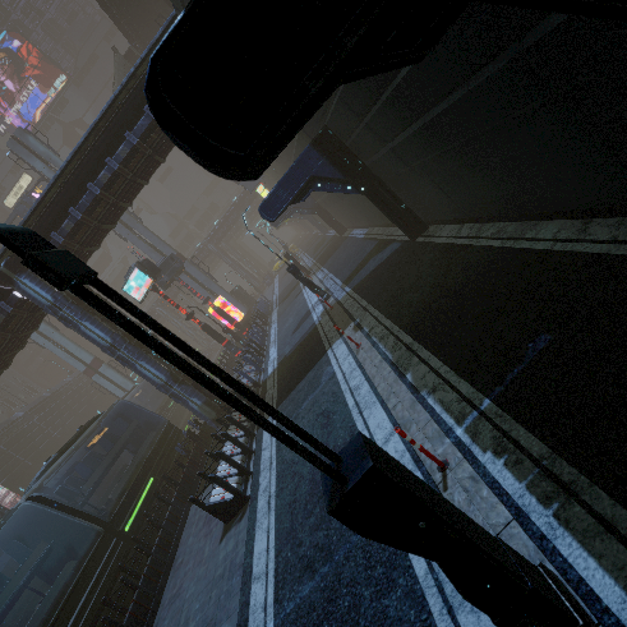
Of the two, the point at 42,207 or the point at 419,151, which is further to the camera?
the point at 42,207

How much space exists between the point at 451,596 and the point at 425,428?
107 inches

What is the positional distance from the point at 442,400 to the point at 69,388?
2528 inches

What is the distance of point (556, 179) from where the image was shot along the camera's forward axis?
7165 millimetres

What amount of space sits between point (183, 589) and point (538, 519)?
32.6 ft

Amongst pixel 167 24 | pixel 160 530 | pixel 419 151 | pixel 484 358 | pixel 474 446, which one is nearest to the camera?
pixel 474 446

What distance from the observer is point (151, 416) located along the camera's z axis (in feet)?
70.4

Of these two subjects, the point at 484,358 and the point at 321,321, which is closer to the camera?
the point at 484,358

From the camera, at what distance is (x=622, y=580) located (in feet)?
10.5

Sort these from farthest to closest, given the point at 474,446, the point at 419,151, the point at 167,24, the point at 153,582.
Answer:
the point at 167,24
the point at 153,582
the point at 419,151
the point at 474,446

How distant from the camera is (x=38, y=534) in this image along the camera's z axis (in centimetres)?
1328

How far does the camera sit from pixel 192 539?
41.0 feet

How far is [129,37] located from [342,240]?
26.8 metres

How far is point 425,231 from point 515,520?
1158 centimetres

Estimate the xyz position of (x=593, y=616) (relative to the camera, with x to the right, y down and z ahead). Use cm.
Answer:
(230, 249, 317)

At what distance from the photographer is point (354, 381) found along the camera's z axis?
34.8ft

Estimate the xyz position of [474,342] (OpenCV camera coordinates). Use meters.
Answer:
(2.93, 0.55, 7.32)

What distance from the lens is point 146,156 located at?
18431 mm

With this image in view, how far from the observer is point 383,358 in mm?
10137

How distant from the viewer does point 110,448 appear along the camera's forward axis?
18155mm

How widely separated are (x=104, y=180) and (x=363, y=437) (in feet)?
61.5

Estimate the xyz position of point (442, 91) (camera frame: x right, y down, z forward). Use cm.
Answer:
(223, -378, 716)

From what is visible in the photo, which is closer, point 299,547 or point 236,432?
point 299,547
